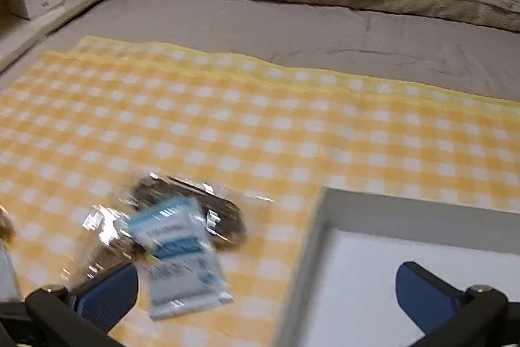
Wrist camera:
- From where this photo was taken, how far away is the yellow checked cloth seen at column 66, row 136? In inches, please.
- Roughly 17.9 inches.
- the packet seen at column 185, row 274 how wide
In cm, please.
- Roughly 5.7 centimeters.
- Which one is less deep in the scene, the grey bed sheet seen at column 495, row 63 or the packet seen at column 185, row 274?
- The packet.
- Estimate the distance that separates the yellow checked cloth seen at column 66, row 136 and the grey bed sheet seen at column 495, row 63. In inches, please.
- Roughly 25.9 inches.
